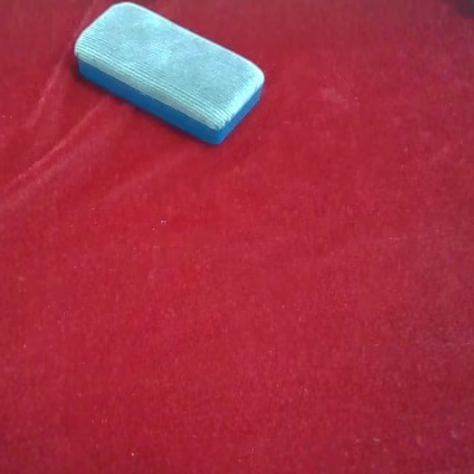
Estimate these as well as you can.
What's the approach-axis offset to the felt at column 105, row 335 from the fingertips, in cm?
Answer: 25 cm
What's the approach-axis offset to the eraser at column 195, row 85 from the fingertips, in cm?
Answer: 37 cm
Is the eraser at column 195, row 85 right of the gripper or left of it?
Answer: right
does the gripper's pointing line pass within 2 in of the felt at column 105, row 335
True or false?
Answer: false
